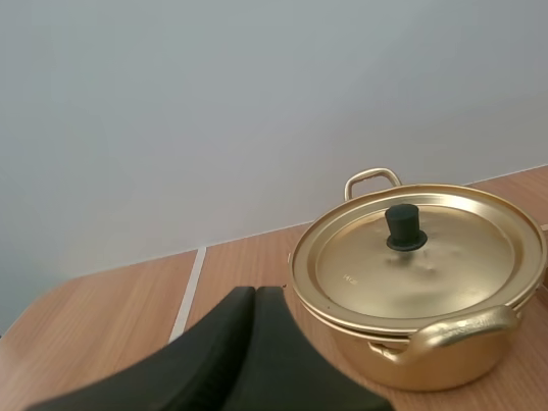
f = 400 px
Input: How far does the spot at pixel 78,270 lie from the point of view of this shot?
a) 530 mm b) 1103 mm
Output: a
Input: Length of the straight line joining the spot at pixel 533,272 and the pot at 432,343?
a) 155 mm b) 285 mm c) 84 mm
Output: c
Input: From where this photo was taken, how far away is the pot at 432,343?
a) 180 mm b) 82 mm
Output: a
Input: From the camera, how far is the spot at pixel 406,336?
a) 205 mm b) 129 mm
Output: a
